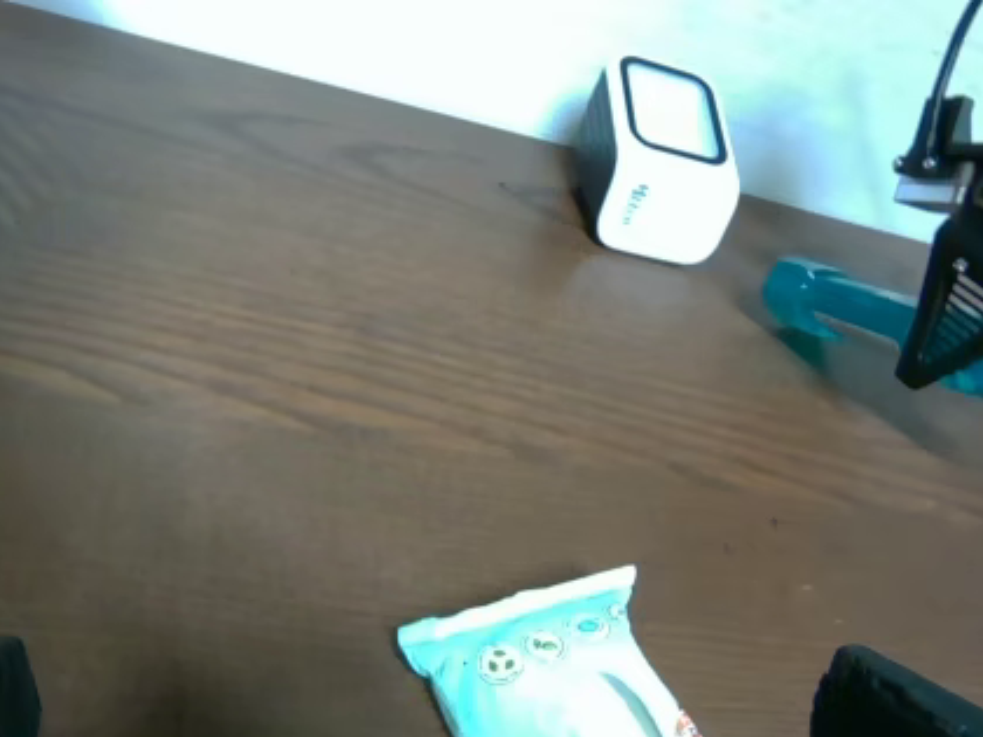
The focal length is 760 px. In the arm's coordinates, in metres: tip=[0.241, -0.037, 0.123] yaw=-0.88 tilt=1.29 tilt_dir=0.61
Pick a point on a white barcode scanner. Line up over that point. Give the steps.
White barcode scanner: at (656, 162)
Where the gripper would land: below the picture
Error right in the picture ≈ 0.150 m
Error up in the picture ≈ 0.395 m
Picture right, in the arm's axes = (cos(yaw), sin(yaw)) = (cos(-0.88), sin(-0.88)) = (0.637, -0.771)
Picture up, in the arm's axes = (-sin(yaw), cos(yaw)) = (0.771, 0.637)
Move = error right · picture right + error up · picture up = 0.150 · (0.637, -0.771) + 0.395 · (0.771, 0.637) = (0.400, 0.136) m
New position = tip + move = (0.241, -0.037) + (0.400, 0.136) = (0.641, 0.099) m
Distance to move = √(0.400² + 0.136²) = 0.422 m
Already lined up (within 0.02 m)? 0.422 ≥ 0.02, so no
